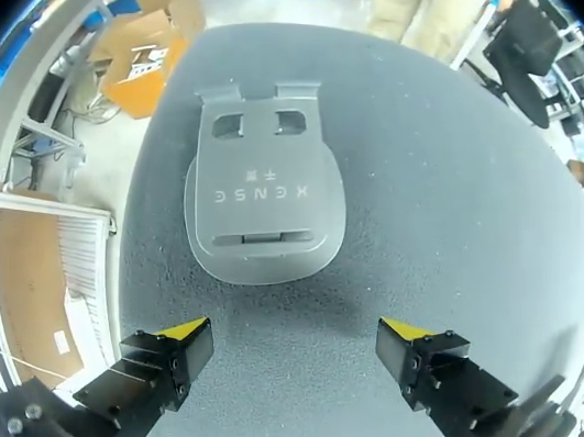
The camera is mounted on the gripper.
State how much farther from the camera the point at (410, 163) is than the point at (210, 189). By about 3.0 centimetres.
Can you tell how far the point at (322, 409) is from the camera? Depth: 10.9 centimetres.
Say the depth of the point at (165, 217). Roughly 11.7 centimetres from the viewpoint.
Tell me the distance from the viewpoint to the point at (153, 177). Estimated at 12.0 centimetres.
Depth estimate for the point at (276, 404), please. About 10.8 centimetres from the camera.
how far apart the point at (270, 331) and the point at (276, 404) Around 5.3 centimetres.
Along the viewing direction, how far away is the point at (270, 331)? I'd say 11.4 centimetres.
